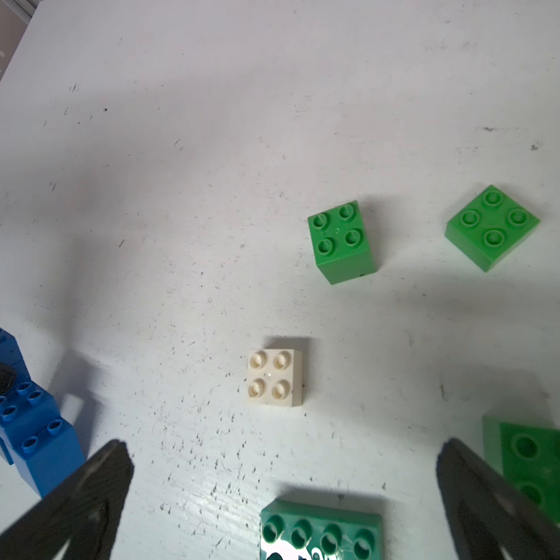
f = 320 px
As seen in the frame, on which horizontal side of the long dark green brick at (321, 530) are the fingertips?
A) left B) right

A)

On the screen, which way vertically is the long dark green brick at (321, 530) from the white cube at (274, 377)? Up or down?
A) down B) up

A)

